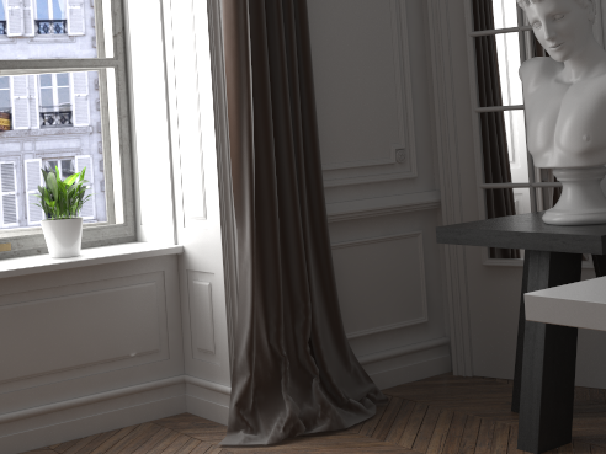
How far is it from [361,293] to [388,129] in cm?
73

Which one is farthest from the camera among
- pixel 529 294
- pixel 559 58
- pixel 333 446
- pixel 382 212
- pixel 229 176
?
pixel 382 212

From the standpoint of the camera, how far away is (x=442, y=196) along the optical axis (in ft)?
16.0

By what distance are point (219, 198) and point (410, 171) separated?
1.01 m

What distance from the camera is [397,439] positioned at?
13.3 feet

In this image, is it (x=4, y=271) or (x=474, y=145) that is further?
(x=474, y=145)

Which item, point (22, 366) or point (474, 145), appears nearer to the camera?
point (22, 366)

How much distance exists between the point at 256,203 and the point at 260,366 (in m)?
0.62

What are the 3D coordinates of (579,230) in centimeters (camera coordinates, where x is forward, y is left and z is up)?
(362, -91, -1)

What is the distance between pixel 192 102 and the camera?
4375 mm

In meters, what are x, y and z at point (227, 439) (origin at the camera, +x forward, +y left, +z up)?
(4.16, 0.28, -0.78)

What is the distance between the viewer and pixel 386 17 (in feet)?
15.7

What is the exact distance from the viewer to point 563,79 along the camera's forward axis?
3.92 meters

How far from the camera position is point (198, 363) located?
14.9 feet

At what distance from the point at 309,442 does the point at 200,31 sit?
163 centimetres

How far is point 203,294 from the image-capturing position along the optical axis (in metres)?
4.45

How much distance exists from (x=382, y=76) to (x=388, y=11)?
0.30m

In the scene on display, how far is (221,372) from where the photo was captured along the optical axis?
4413 millimetres

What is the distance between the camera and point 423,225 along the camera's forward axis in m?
4.95

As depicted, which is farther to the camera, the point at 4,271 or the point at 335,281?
the point at 335,281

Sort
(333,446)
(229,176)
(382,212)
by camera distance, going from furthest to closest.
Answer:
(382,212) > (229,176) > (333,446)

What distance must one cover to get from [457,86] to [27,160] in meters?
3.66

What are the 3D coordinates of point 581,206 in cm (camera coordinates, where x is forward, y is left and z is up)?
(381, -97, 7)
